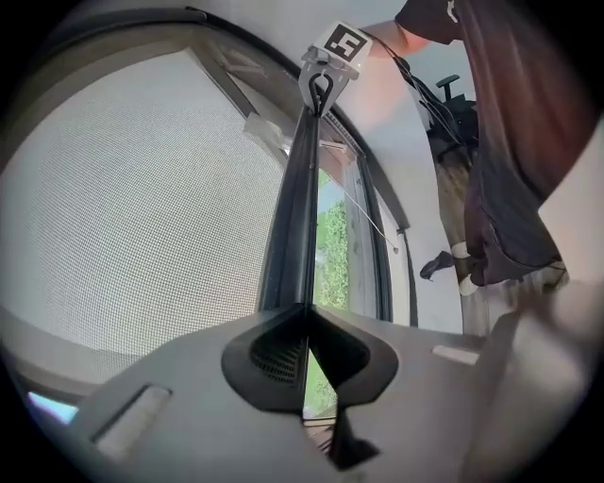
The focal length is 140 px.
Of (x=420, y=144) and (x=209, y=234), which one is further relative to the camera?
(x=420, y=144)

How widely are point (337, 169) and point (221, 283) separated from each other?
643mm

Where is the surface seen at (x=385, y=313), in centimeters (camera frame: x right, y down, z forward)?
(18.7, 17.0, 27.7)

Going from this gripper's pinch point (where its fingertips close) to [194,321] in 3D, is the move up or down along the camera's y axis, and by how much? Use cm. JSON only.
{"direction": "down", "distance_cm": 11.0}

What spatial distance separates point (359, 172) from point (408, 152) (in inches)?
10.96

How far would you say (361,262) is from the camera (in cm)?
39.1

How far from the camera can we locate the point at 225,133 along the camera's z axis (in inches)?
12.73

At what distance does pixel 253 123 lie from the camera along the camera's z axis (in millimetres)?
388

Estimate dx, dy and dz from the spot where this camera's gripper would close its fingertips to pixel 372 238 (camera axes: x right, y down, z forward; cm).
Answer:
(18.0, -5.6, 25.6)

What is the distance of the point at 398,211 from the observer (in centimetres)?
85.9

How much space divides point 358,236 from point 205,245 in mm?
421

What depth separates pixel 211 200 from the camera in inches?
11.55

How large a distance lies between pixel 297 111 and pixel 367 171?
0.336m

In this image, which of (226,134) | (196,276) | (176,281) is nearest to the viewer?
(176,281)

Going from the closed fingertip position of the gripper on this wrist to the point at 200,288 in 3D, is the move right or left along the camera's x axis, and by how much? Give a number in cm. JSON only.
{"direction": "left", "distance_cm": 21.9}

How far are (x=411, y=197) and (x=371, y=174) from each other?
34.1 cm

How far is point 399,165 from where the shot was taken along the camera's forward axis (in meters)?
0.558

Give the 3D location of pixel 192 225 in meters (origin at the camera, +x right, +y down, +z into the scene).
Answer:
(-0.229, -0.027, 0.248)

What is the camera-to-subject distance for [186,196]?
0.239 m

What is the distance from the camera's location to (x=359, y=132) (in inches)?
18.09

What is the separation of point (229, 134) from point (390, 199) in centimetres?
86.4

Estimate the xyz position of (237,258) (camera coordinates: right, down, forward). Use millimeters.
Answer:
(-169, 51, 341)

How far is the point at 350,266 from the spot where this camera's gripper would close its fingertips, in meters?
0.341

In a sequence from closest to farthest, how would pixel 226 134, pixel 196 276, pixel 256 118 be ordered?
pixel 196 276, pixel 226 134, pixel 256 118

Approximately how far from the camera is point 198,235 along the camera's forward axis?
0.852 ft

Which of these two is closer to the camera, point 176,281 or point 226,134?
point 176,281

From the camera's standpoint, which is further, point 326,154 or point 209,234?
point 326,154
